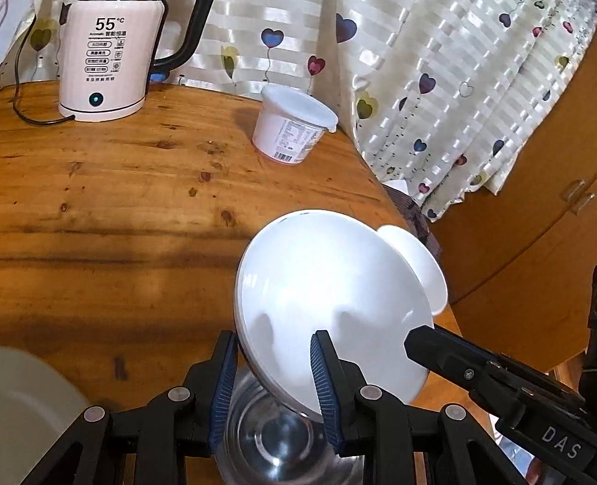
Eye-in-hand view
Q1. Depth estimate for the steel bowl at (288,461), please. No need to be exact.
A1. 164mm.

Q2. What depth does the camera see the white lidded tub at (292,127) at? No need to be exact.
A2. 360mm.

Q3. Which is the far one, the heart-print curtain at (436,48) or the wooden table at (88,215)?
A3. The heart-print curtain.

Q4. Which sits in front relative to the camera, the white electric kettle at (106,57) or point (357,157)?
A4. The white electric kettle at (106,57).

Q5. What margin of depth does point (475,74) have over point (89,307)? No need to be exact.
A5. 444mm.

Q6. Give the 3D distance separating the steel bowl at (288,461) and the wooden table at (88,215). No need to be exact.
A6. 274mm.

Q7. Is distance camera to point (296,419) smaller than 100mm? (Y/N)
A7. N.

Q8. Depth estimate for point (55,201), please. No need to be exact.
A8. 204mm.

